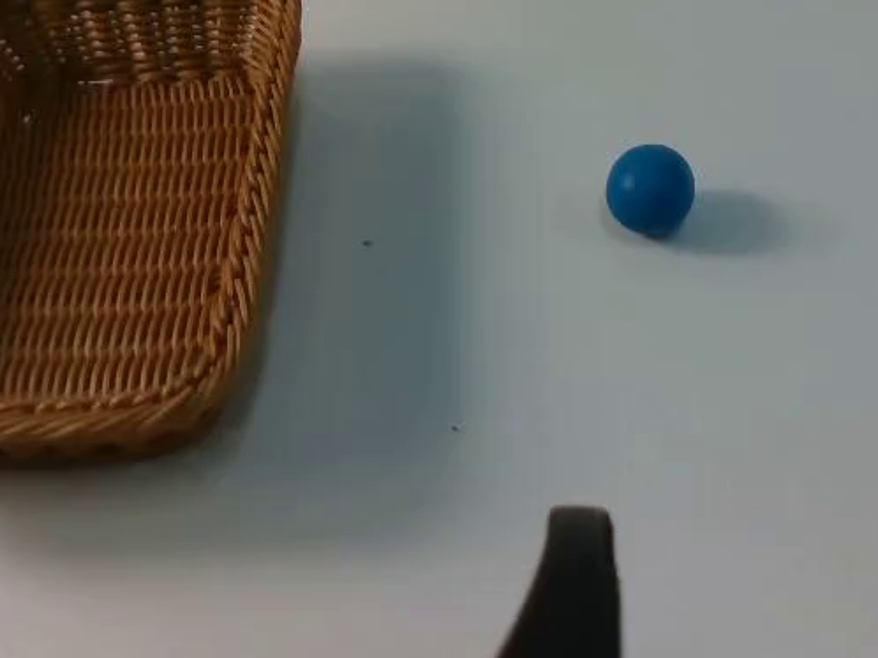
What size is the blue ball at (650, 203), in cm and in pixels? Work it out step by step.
True span ≈ 4.3 cm
Edge pixels: (650, 145), (650, 235)
Span in pixels = 235 - 145 = 90 px
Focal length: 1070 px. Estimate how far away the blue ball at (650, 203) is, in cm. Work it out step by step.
Depth = focal length · true span / span in pixels = 1070 · 4.3 / 90 = 51.1 cm
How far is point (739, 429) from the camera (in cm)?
45.8
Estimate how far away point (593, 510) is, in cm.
43.5
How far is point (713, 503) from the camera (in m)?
0.44
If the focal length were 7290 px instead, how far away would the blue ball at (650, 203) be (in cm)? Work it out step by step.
Depth = focal length · true span / span in pixels = 7290 · 4.3 / 90 = 348.3 cm
